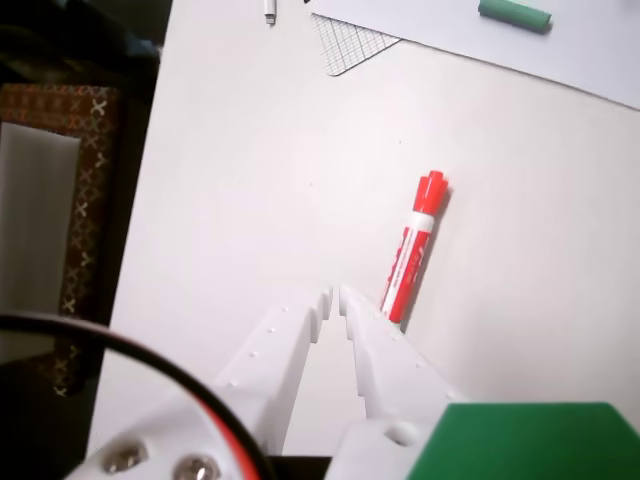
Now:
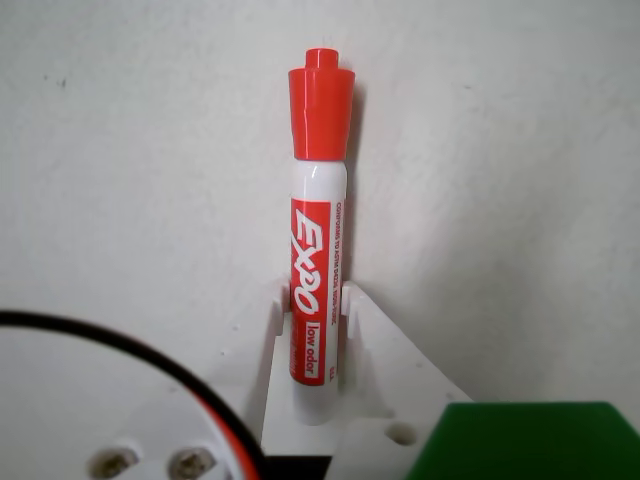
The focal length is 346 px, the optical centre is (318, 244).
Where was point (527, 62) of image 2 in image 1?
[537, 192]
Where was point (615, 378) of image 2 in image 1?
[620, 387]
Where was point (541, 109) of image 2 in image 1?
[546, 215]
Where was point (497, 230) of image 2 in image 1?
[527, 278]
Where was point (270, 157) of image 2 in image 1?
[399, 231]
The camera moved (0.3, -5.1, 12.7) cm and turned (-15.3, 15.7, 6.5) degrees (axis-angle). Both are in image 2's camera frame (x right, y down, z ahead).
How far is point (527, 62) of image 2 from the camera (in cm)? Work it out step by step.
Match in image 1: (537, 192)
Lens distortion: small
Without the rotation = (537, 192) rotated by (15.3, -15.7, -6.5) degrees = (421, 85)
Disparity in x = 421 - 527 = -106 px
Pixels from centre = 421 - 318 = 103 px
Depth = (focal length * move right - pixels from centre * move ahead) / disparity = (346 * 0.3 - 103 * 12.7) / (-106) = (103.8 - 1308.1) / (-106) = -1204.3 / (-106) = 11.4 cm
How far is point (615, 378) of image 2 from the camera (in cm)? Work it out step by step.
Match in image 1: (620, 387)
Lens distortion: small
Without the rotation = (620, 387) rotated by (15.3, -15.7, -6.5) degrees = (478, 250)
Disparity in x = 478 - 615 = -137 px
Pixels from centre = 478 - 318 = 160 px
Depth = (focal length * move right - pixels from centre * move ahead) / disparity = (346 * 0.3 - 160 * 12.7) / (-137) = (103.8 - 2032) / (-137) = -1928.2 / (-137) = 14.1 cm
